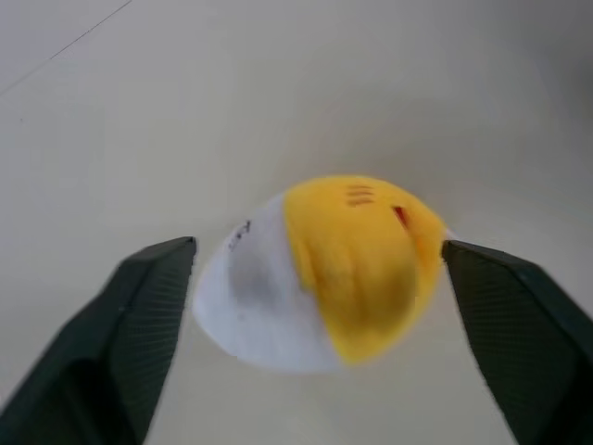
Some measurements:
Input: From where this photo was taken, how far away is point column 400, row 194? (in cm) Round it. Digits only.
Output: 11
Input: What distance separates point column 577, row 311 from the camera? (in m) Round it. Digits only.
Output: 0.06
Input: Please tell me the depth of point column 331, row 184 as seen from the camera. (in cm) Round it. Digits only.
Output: 12
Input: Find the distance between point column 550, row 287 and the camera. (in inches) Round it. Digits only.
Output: 3
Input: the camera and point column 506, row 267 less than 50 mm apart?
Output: no
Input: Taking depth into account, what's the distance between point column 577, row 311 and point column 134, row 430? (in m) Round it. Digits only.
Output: 0.08
